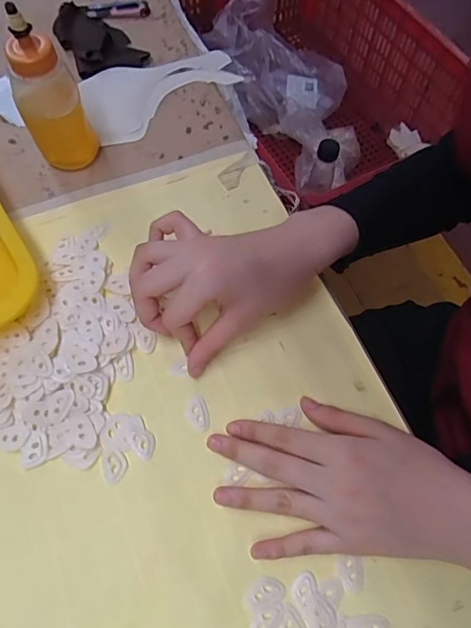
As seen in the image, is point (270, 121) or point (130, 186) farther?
point (270, 121)

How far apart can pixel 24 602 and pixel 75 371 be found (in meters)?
0.144

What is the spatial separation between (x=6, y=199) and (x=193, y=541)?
1.055ft

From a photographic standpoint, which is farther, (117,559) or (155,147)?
(155,147)

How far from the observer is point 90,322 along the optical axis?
1.201 ft

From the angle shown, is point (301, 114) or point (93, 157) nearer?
point (93, 157)

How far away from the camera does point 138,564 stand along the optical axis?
1.017 ft

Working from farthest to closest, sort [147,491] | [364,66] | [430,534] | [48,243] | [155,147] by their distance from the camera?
[364,66] > [155,147] > [48,243] > [147,491] > [430,534]

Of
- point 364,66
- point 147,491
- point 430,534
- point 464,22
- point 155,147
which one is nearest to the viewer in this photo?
point 430,534

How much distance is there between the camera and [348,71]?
1071mm

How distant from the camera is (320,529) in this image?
0.310 meters

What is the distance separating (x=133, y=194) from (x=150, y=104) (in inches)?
4.35

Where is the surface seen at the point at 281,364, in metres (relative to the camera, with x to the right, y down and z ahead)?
(0.035, 0.039, 0.372)

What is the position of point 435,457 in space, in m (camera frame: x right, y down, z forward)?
(0.125, 0.089, 0.303)

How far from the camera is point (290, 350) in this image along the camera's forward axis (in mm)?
375

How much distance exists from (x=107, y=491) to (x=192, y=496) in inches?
2.25

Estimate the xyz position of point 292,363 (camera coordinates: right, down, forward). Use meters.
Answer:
(0.043, 0.038, 0.372)

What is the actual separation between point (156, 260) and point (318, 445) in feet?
0.552

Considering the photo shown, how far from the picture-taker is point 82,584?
303 mm

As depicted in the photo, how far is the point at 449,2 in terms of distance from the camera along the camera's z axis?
1.836 meters

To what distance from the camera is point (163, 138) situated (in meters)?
0.464

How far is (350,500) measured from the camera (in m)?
0.299

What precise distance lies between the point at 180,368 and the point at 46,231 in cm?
17.3
